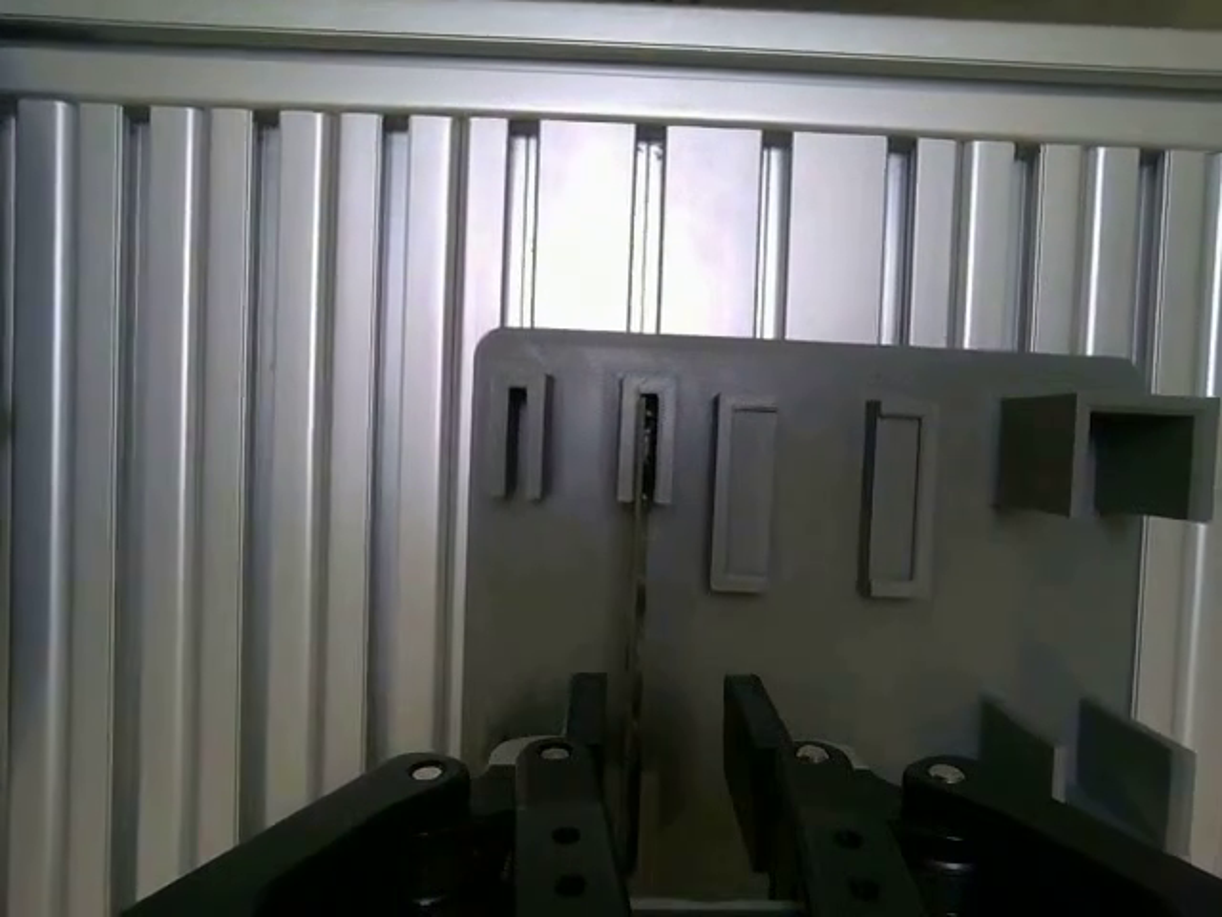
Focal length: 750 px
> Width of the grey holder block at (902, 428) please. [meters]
About 0.020 meters, judging by the image.
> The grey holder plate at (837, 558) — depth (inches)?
About 9.0 inches from the camera.
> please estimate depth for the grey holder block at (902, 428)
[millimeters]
Roughly 221 millimeters from the viewpoint.
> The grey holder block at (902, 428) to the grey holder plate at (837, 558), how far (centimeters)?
About 4.4 centimeters, straight-line.
